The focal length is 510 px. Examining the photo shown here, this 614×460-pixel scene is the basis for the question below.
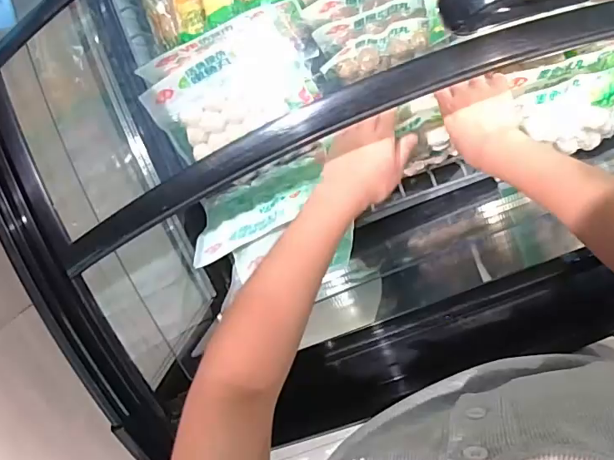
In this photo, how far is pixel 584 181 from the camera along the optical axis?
349mm

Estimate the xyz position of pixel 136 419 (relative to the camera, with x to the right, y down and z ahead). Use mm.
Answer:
(-176, 174, 461)

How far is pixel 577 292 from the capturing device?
14.50 inches

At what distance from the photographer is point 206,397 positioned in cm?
33.3

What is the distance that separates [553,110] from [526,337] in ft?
1.041

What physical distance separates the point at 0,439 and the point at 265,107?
184.8 centimetres

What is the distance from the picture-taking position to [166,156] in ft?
2.244

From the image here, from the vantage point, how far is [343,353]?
440 mm

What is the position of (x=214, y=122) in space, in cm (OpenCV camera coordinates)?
(-12.3, -14.0, 64.8)

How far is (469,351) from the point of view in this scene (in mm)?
407

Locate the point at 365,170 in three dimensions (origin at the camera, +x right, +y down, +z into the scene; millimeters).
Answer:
(54, -56, 482)

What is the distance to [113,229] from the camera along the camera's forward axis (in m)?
0.428

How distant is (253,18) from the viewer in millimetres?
602

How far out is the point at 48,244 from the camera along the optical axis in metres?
0.436
